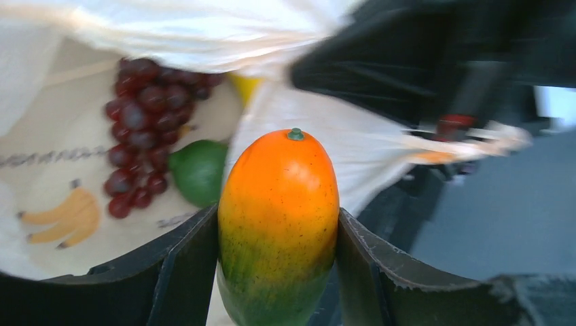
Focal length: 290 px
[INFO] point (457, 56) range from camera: 11.3 cm
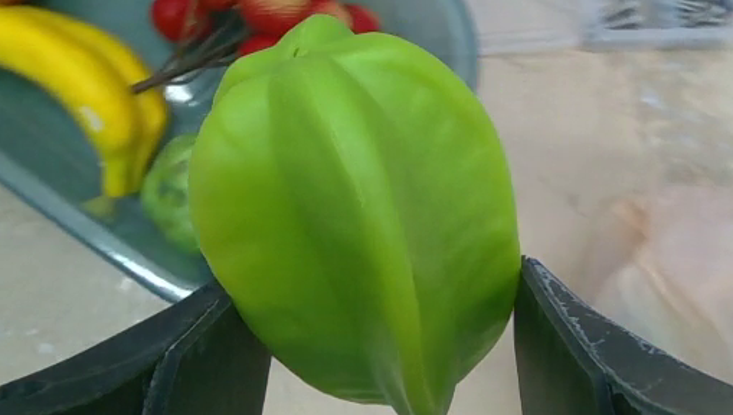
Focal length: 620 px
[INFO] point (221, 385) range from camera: 10.4 cm
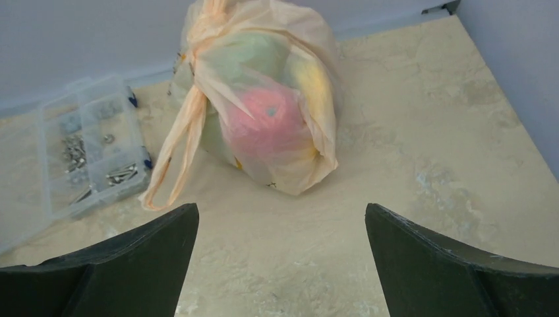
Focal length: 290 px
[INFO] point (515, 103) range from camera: 39.6 cm
